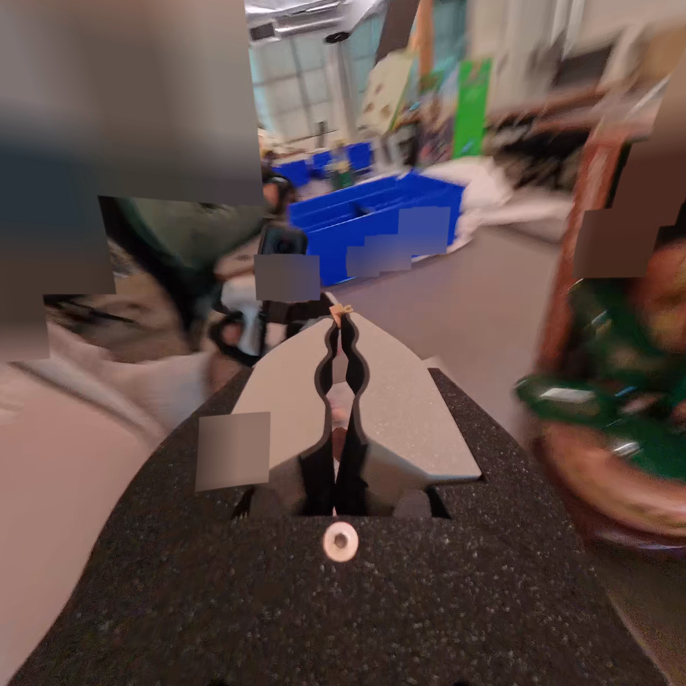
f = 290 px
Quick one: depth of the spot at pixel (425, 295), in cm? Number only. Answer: 42.6
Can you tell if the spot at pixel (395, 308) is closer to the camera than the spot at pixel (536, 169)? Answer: yes
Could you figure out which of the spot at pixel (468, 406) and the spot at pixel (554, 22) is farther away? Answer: spot at pixel (554, 22)
